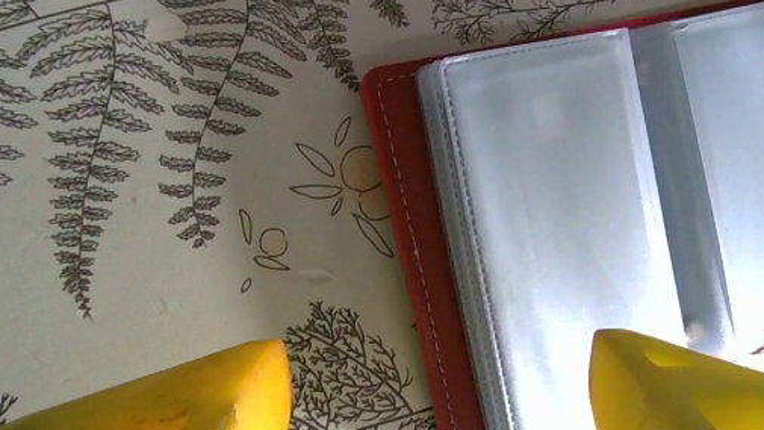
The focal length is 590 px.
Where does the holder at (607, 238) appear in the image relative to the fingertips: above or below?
above
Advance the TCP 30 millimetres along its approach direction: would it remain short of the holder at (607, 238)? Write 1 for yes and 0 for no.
1
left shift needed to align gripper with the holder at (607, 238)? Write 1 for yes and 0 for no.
0
